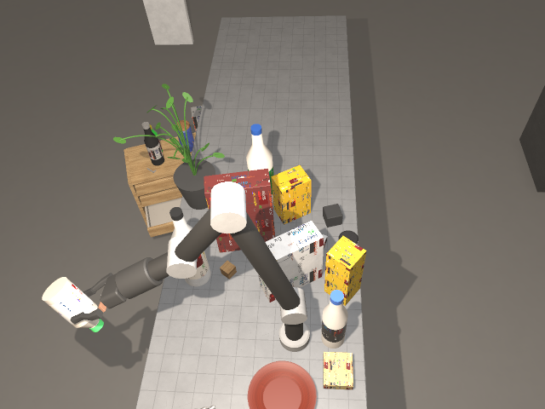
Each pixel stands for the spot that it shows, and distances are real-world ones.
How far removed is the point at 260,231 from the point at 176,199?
1.155 meters

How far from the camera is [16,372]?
7.085 feet

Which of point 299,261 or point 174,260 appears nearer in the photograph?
point 174,260

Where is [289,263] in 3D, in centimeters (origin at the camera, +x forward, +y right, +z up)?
(125.6, 4.2, -15.0)

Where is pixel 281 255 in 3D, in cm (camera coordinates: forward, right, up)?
(122.0, 2.2, -12.4)

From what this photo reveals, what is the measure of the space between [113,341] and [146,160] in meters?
0.829

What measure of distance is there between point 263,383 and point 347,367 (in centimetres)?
20.8

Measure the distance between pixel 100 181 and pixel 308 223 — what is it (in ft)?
6.184

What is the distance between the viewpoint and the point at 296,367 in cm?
122.8

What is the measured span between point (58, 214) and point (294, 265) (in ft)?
6.128

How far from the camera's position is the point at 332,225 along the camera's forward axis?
4.921ft

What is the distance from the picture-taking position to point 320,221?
152.1 centimetres

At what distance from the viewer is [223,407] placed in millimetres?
1198

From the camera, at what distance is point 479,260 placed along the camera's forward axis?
7.793 feet

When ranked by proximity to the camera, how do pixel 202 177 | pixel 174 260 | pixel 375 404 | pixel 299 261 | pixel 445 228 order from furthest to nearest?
pixel 445 228 → pixel 375 404 → pixel 202 177 → pixel 299 261 → pixel 174 260

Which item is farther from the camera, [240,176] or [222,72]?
[222,72]

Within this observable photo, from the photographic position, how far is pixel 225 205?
0.811 metres

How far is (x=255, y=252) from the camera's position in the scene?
921mm

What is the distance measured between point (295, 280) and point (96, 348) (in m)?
1.286

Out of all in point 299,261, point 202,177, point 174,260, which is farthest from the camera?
point 202,177

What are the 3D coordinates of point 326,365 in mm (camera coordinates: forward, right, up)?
(1220, 133, -394)

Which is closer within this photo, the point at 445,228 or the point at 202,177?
the point at 202,177

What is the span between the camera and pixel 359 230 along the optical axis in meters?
2.518
